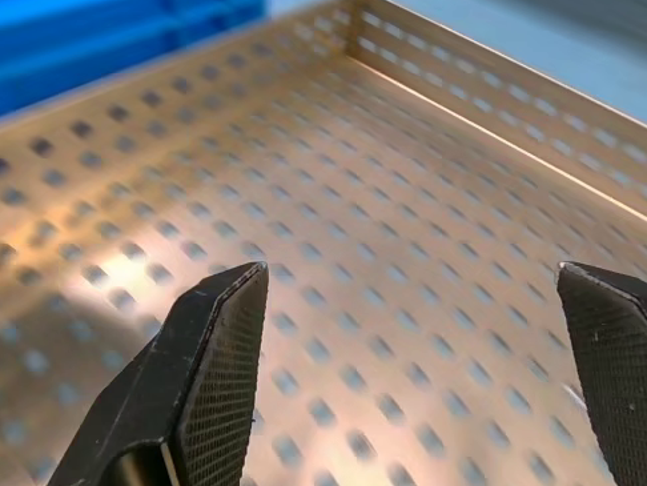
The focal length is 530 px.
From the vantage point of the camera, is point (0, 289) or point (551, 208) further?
point (551, 208)

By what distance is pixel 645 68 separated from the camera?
1.080 feet

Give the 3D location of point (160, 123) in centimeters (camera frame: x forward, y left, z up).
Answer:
(21.5, 6.6, 4.9)

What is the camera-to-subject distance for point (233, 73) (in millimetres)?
231

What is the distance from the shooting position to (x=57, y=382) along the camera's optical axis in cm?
16.1

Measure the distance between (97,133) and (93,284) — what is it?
56 mm

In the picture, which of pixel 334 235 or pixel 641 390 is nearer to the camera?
pixel 641 390

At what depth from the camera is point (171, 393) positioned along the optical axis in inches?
2.52

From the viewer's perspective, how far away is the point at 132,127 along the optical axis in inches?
8.06

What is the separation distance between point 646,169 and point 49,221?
0.25m

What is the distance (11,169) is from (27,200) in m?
0.01

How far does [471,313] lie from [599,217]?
3.58 inches

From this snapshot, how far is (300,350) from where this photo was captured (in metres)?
0.17

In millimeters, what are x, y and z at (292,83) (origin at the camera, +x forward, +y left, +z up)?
(265, 16, 82)

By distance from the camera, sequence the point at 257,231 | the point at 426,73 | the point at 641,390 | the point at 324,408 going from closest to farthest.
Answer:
1. the point at 641,390
2. the point at 324,408
3. the point at 257,231
4. the point at 426,73

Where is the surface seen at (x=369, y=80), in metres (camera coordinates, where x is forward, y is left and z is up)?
(0.285, -0.026, 0.090)

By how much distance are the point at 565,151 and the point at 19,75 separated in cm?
23.3

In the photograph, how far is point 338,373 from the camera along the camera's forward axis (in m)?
0.17

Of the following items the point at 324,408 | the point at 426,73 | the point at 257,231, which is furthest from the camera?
the point at 426,73

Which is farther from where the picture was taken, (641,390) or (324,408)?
(324,408)

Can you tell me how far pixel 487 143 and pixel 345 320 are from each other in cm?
13.3

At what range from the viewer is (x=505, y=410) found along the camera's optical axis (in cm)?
16.7

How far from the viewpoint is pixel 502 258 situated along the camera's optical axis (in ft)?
0.69
